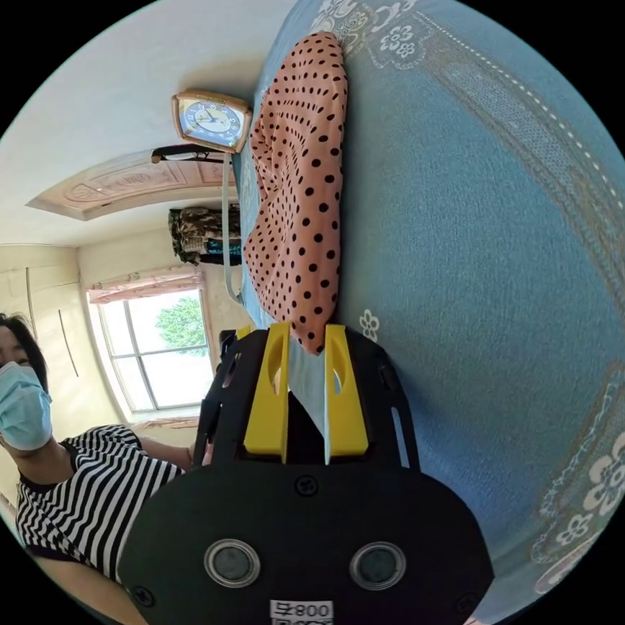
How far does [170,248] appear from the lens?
2.048 meters

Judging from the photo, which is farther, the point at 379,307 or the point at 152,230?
the point at 152,230

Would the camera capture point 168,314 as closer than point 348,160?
No

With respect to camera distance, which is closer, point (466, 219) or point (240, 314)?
point (466, 219)

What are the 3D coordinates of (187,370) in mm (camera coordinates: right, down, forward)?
(-1927, 860, 2663)

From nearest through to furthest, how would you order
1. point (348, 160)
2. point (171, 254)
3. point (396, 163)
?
point (396, 163)
point (348, 160)
point (171, 254)

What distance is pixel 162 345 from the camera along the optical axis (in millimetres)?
2425

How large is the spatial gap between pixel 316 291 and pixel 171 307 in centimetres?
292.6

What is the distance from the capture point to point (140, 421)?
2254 mm

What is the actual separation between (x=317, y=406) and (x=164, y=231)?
9.028ft

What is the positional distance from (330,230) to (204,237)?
6.303 feet

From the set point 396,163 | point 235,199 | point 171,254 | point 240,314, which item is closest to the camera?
point 396,163

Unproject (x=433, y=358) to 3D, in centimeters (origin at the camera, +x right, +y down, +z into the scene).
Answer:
(5.0, 1.8, 7.4)

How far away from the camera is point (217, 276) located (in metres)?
2.378

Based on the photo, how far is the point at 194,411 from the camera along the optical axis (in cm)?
268.3

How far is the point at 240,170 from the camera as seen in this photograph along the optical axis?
73.2 cm

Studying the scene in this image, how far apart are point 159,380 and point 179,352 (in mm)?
657

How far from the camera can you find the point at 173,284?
84.66 inches

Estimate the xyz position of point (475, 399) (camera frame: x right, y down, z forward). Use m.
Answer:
(0.060, 0.030, 0.055)

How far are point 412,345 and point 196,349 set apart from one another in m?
3.147

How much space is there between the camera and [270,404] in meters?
0.070

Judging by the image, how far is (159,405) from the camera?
2579 mm

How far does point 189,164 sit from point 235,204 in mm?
763
